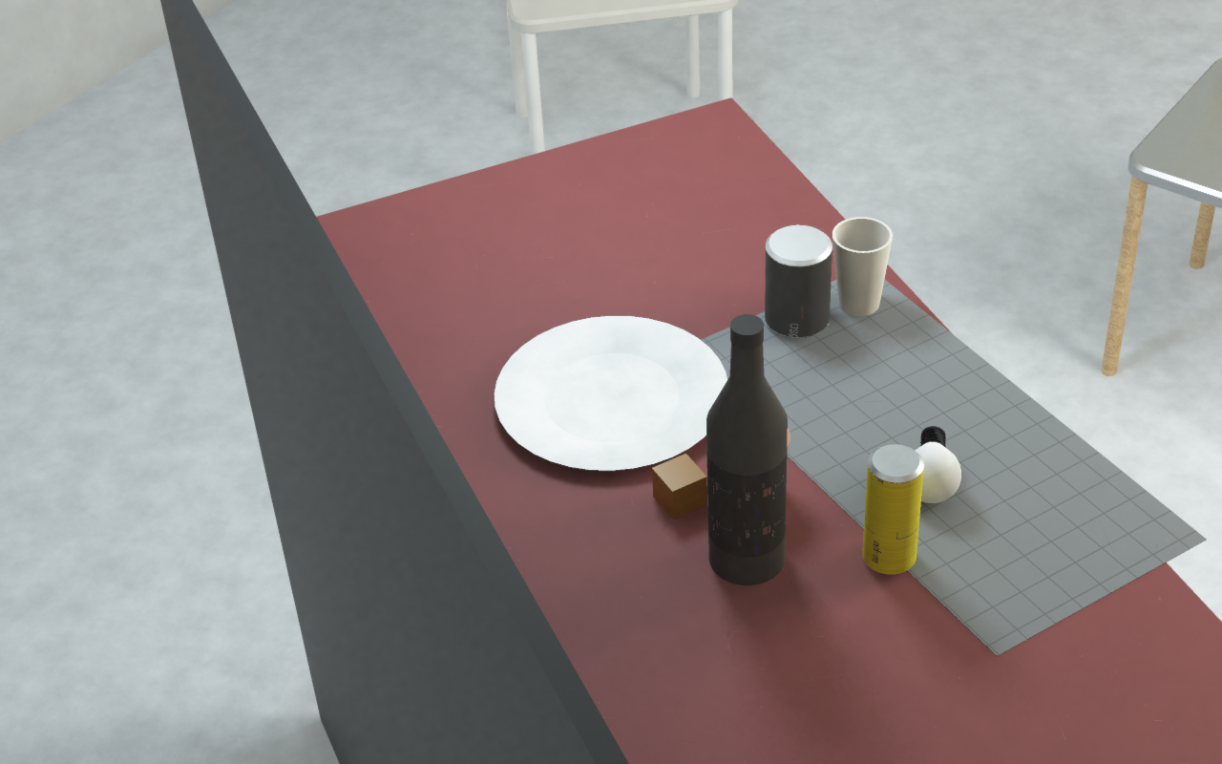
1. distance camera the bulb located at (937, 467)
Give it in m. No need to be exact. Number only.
1.9
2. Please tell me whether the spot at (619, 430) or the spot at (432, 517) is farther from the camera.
spot at (619, 430)
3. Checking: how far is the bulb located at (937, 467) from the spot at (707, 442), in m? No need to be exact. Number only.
0.3
